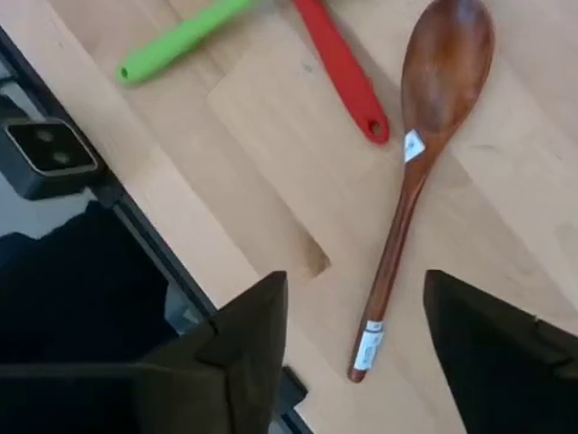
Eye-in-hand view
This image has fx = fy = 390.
Q: How much more forward travel do the fingers need to be level with the brown wooden spoon @ (x=426, y=144)? Answer in a sentence.
A: The forward offset of the brown wooden spoon @ (x=426, y=144) from the gripper's fingertips along the gripper's axis is 11.4 centimetres.
Q: Where's the brown wooden spoon @ (x=426, y=144) relative to the claw, left or right? Answer in a sentence.
A: Relative to my fingers, the brown wooden spoon @ (x=426, y=144) is on my right.
Q: Estimate the straight-line distance from the gripper tips to the black frame rail @ (x=111, y=198). Answer in a sentence.
A: The Euclidean distance from the gripper fingertips to the black frame rail @ (x=111, y=198) is 23.8 centimetres.
Q: My hand camera: how far up or down to the brown wooden spoon @ (x=426, y=144) from my aim? Answer in a sentence.
A: The end-effector-frame vertical offset from the gripper line to the brown wooden spoon @ (x=426, y=144) comes out to 2.0 centimetres up.
